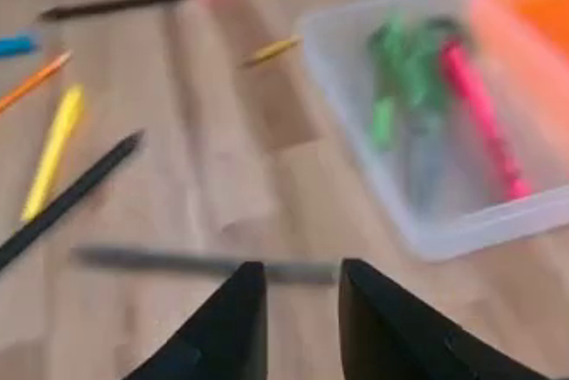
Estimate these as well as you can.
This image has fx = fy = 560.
Q: Tell me the sideways distance I'd have to cover to line up with the yellow pen at (69,109). Tell me briefly.
A: Probably 5.5 inches left.
Q: how much left or right till im lined up with the pink pen at (463,76)
Tell me briefly.
A: 5.0 inches right, more or less.
Q: Robot, how far forward along the gripper's pointing direction is the yellow pen at (69,109) from your fingertips? Tell me briefly.
A: 12.2 inches forward.
Q: How far past the fingertips, in the pointing direction, is the pink pen at (463,76)? Tell me briefly.
A: 10.2 inches from the fingertips.
